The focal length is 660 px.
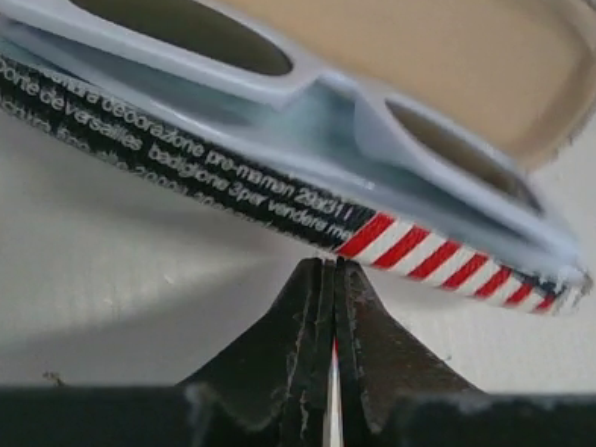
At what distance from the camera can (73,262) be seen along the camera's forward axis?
0.157 m

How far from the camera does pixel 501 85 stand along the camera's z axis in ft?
0.553

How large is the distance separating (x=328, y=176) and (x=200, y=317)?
2.43 inches

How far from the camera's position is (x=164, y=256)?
0.166m

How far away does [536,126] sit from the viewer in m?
0.173

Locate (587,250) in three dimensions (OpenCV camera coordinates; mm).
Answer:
(102, 10, 225)

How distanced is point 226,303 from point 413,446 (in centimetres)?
14.1

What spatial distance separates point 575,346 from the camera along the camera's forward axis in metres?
0.214

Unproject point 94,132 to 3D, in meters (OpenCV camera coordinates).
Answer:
(-0.035, -0.016, 0.116)

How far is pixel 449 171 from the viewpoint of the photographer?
5.11 inches

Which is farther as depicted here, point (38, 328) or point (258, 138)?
point (38, 328)

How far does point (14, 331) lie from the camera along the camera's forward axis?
0.491 feet

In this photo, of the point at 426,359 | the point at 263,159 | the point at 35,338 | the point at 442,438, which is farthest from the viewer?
the point at 35,338

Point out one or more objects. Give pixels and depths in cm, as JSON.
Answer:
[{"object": "open black-and-white lettered case", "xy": [190, 164], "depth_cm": 11.9}, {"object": "pale whitish sunglasses", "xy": [296, 90], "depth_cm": 12.8}]

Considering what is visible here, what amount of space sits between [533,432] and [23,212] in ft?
0.474

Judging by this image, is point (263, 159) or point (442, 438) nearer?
point (442, 438)

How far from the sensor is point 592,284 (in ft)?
0.728

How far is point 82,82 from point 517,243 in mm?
90
